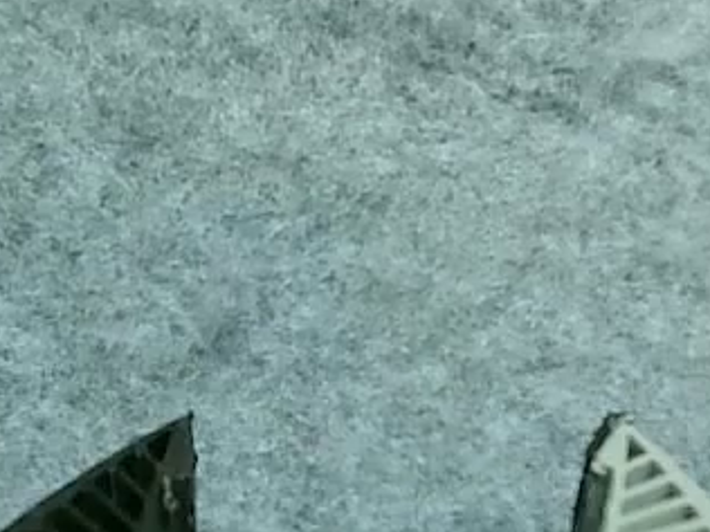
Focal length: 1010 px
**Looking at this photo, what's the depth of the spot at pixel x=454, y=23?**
Approx. 15.2cm

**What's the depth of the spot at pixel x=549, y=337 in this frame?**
Approx. 15.3cm

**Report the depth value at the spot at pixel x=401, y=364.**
Approx. 15.1cm

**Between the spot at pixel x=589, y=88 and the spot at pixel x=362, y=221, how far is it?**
Approx. 3.8cm

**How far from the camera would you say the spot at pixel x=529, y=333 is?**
Approx. 15.2cm

